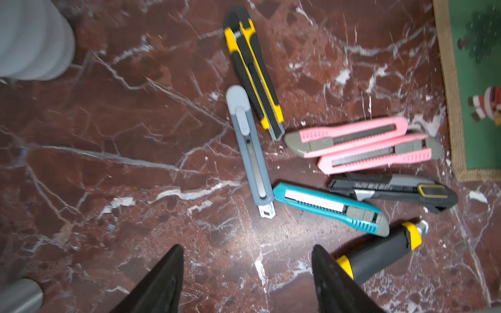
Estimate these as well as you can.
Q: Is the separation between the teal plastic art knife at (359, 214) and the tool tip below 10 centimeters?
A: no
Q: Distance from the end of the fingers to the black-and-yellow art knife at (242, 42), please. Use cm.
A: around 21.6 centimeters
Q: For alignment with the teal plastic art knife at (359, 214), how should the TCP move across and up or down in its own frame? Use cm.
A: right by 14.2 centimeters; down by 7.8 centimeters
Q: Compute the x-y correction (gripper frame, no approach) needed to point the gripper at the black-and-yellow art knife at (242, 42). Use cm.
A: left by 0.8 centimeters; up by 10.7 centimeters
